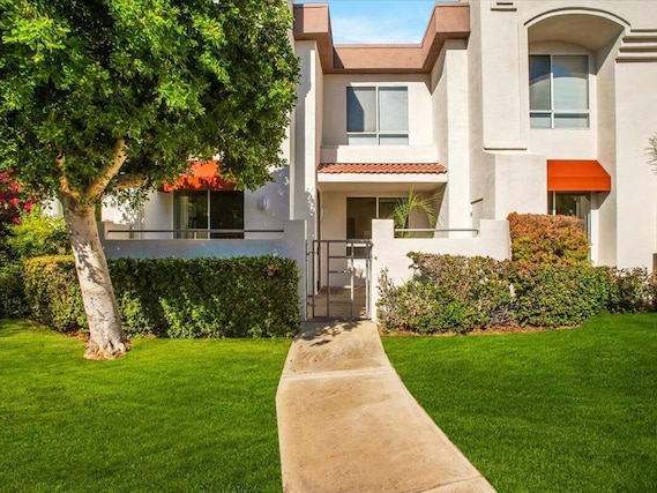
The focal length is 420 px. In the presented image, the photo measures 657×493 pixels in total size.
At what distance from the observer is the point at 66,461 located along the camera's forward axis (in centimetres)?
469

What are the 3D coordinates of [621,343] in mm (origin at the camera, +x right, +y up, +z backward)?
(5534, -1831, -8008)

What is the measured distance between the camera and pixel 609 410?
18.0 ft

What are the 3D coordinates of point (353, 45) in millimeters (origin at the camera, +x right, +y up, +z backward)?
(996, 7919, -16621)

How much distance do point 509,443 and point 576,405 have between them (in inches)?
62.7

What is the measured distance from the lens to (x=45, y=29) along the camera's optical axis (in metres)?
4.75

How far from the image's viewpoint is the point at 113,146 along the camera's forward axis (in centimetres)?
737

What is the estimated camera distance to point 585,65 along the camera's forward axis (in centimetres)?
1541

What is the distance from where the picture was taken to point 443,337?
9299mm

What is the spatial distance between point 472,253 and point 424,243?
132cm

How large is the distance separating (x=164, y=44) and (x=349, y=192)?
12.4 meters

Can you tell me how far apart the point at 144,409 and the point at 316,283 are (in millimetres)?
9402

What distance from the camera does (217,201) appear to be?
14432mm

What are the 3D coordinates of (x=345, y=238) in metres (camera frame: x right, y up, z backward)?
(0.72, 0.34, -17.65)

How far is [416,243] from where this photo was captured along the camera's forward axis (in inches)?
411

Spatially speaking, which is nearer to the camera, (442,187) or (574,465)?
(574,465)

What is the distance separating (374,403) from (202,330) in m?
5.10

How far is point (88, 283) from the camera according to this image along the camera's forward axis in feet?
27.6

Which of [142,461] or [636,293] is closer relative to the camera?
[142,461]

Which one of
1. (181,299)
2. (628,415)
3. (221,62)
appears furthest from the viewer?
(181,299)

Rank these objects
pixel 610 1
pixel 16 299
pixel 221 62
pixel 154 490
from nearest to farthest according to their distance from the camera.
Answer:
pixel 154 490, pixel 221 62, pixel 16 299, pixel 610 1

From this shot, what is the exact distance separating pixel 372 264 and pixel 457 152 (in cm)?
702
